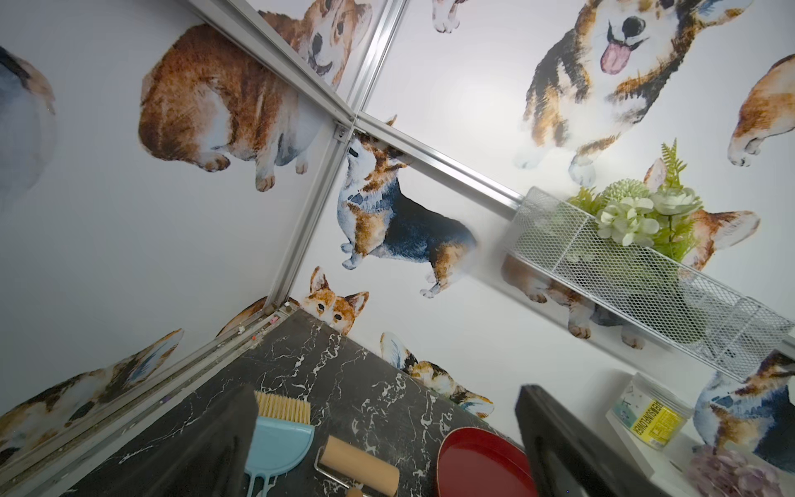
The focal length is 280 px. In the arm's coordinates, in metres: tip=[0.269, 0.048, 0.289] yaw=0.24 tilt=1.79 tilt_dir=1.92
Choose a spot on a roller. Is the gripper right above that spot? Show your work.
Roller: at (340, 458)
Spot straight below the gripper: below the picture
Offset right in the picture ≈ 0.060 m
Offset up in the picture ≈ 0.208 m
Picture right, in the arm's axes = (cos(yaw), sin(yaw)) = (cos(0.24), sin(0.24)) = (0.971, 0.238)
Picture up, in the arm's axes = (-sin(yaw), cos(yaw)) = (-0.238, 0.971)
Move = offset right · picture right + offset up · picture up = 0.060 · (0.971, 0.238) + 0.208 · (-0.238, 0.971) = (0.009, 0.216) m
Goal = tip + move = (0.269, 0.048) + (0.009, 0.216) = (0.278, 0.264) m
Length of the move = √(0.009² + 0.216²) = 0.216 m
Lined up (within 0.02 m)? 0.216 ≥ 0.02, so no
